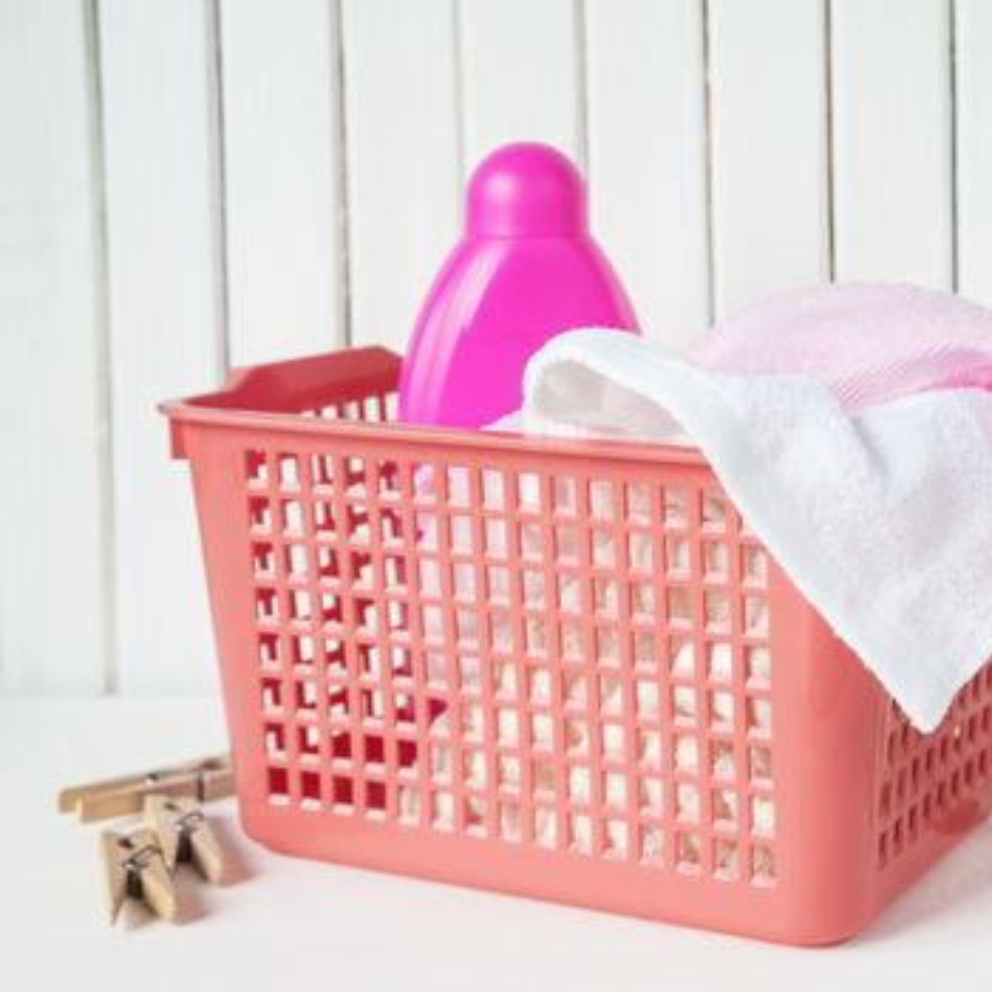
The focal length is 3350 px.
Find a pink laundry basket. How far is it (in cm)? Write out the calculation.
Pixel: (548, 673)
Opposite edges: (174, 452), (948, 843)
Span in pixels = √((948 − 174)² + (843 − 452)²) = 867 px
Physical span ≈ 26.3 cm
Distance = focal length × physical span ÷ span in pixels = 3350 × 26.3 ÷ 867 = 101.6 cm
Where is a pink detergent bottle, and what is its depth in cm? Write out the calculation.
Pixel: (508, 290)
Opposite edges: (440, 423), (571, 162)
Span in pixels = √((571 − 440)² + (423 − 162)²) = 292 px
Physical span ≈ 9.9 cm
Distance = focal length × physical span ÷ span in pixels = 3350 × 9.9 ÷ 292 = 113.6 cm
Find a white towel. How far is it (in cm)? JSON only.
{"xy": [831, 497], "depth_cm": 93.8}
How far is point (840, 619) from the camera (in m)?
0.935
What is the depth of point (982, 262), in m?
1.255
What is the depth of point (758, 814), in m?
0.995
